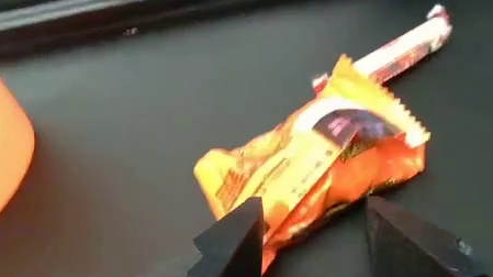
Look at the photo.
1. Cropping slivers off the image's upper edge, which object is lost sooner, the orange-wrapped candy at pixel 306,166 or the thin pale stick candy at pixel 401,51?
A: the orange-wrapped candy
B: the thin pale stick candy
B
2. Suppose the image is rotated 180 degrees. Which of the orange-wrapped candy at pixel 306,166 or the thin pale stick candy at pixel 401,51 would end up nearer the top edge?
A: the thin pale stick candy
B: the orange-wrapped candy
B
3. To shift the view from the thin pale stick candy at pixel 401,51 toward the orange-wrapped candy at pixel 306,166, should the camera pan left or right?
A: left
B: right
A
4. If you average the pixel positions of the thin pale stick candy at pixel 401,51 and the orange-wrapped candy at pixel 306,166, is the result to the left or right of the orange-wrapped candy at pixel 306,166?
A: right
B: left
A
